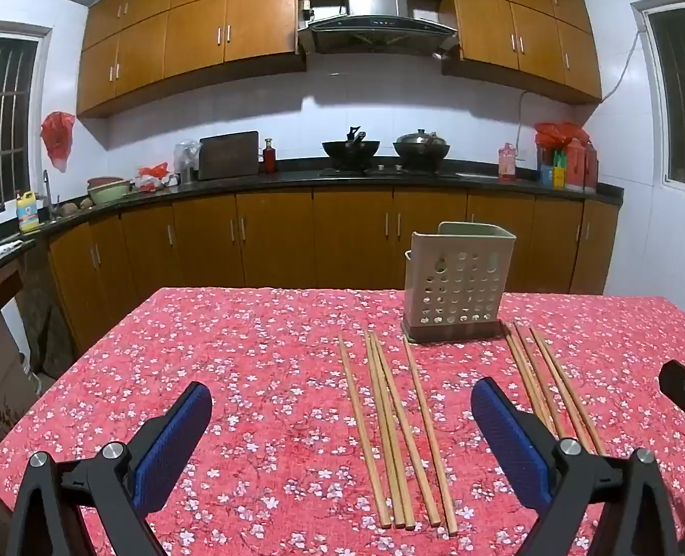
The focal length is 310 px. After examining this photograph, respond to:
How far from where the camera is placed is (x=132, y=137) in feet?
5.886

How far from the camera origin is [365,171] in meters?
1.569

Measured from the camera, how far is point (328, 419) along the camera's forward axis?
270mm

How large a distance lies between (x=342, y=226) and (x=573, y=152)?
5.200 ft

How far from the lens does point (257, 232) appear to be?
1.491 metres

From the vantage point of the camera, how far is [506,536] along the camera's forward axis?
141mm

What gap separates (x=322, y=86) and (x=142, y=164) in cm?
140.9

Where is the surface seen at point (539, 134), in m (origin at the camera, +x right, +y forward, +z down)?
(1.377, 1.709, -1.025)

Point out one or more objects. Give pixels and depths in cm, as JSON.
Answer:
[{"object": "red flowered tablecloth", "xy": [252, 369], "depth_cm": 33.8}, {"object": "perforated utensil holder", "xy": [457, 288], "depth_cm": 36.6}]

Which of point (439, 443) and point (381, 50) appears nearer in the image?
point (439, 443)

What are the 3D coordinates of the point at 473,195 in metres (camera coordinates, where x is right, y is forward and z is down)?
(0.647, 1.424, -0.416)

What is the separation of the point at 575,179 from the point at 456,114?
2.944ft

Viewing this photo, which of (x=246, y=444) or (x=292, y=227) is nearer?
(x=246, y=444)

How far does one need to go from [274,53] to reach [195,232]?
105.7cm

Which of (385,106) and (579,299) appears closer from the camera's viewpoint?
(579,299)

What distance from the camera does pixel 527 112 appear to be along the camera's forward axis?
5.662ft

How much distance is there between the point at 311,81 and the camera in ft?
5.636

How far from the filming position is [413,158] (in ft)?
5.243
